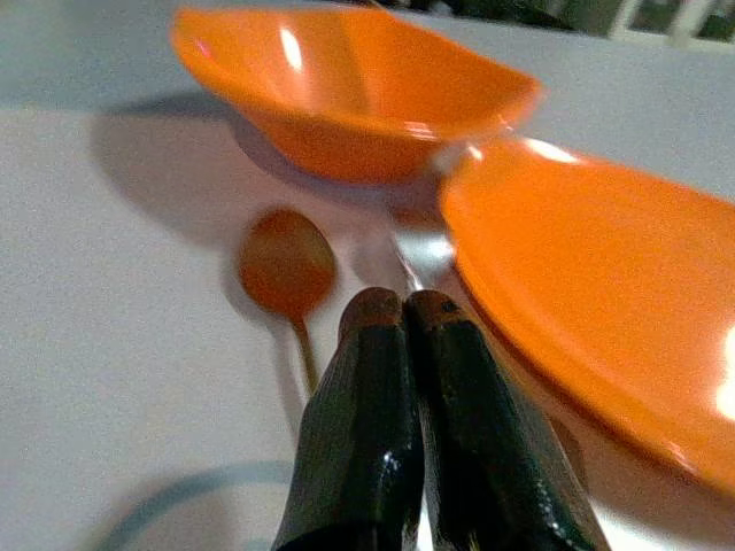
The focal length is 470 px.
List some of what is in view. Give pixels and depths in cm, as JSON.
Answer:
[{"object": "spoon", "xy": [284, 265], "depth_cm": 18.1}]

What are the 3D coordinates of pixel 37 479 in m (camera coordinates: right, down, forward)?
(-0.083, 0.052, 0.116)

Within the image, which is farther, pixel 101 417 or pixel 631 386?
pixel 631 386

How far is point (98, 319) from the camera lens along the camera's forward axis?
15.7 cm

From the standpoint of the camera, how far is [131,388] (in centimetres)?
13.9

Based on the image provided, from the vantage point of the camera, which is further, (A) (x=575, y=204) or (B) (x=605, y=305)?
(A) (x=575, y=204)

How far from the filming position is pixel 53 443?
0.123 metres

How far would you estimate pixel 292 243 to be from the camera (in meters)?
0.193

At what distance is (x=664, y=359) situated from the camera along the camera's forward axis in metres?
0.177

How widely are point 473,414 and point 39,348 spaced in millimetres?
144

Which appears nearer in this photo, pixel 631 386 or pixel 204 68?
pixel 631 386

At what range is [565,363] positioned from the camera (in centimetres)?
16.3

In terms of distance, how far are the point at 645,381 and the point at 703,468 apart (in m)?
0.038

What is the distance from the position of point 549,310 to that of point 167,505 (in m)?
0.150

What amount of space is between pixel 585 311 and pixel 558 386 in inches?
1.68

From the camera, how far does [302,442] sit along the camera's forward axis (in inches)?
2.60

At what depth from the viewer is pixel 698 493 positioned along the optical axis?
14.1cm

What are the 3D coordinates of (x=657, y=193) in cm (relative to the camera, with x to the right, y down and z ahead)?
(17.1, -4.6, 27.6)
